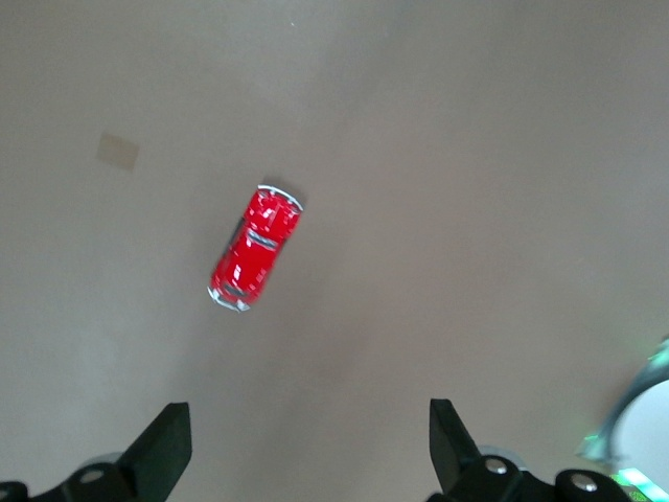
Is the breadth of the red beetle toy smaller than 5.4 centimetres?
Yes
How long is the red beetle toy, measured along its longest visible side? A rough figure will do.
About 12 centimetres
